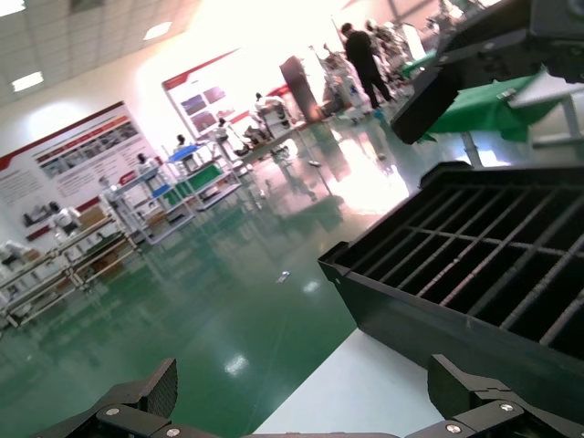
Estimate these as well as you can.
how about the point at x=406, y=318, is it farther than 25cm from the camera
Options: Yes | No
Yes
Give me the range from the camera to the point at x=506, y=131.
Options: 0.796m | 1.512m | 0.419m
1.512m
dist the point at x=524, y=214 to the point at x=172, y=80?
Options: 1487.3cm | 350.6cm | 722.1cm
722.1cm
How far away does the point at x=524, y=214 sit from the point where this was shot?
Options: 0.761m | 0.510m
0.510m
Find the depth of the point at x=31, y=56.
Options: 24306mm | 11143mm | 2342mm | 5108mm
5108mm
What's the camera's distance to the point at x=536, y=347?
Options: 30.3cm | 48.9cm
30.3cm
